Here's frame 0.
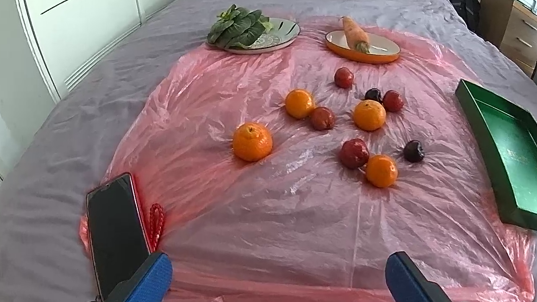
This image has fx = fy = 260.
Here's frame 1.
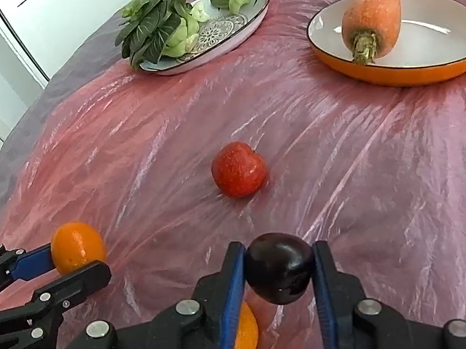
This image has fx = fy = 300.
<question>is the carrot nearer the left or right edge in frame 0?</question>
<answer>right</answer>
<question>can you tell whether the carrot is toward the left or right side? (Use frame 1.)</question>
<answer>right</answer>
